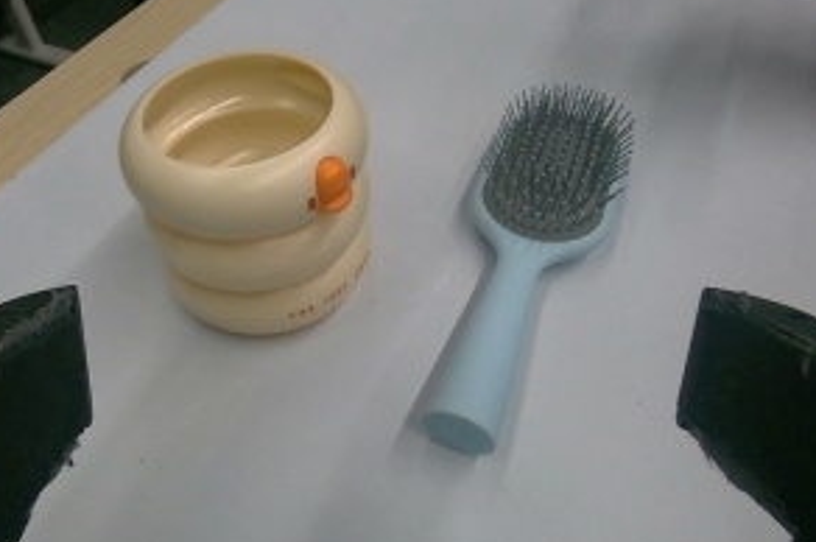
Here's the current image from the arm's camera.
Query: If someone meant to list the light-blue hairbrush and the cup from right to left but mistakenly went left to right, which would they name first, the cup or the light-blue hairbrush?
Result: The cup.
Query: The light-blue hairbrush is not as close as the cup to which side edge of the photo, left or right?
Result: Left.
